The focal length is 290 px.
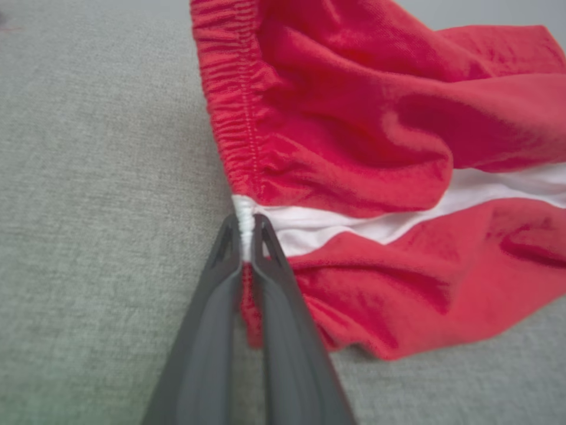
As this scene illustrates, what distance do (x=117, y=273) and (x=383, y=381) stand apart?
0.293 ft

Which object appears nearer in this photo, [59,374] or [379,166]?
[59,374]

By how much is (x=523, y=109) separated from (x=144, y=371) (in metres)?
0.167

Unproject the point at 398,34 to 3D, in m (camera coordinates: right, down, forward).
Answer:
(0.043, -0.066, 0.109)

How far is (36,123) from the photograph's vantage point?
10.8 cm

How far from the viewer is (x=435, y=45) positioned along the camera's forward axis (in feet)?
0.379

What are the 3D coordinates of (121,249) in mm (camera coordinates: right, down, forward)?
(-52, 12, 89)

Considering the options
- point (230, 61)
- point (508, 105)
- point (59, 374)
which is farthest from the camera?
point (508, 105)

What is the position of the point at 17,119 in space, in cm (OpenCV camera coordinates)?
(-11.1, -3.9, 10.7)

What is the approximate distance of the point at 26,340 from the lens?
0.221 feet

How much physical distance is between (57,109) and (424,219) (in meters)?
0.170

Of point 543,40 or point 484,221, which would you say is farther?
point 543,40

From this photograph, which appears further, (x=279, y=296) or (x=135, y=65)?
(x=135, y=65)

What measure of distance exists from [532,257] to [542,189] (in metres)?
0.040

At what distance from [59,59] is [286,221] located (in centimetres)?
15.4

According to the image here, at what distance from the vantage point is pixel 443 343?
10.5cm

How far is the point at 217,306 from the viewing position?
0.066m

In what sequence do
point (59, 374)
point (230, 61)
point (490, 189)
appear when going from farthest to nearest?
point (490, 189) → point (230, 61) → point (59, 374)

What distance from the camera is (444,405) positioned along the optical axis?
0.095 meters

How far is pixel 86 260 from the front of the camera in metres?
0.084

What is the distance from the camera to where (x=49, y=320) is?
72mm

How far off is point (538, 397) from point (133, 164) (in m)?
0.174

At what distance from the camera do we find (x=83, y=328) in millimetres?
73
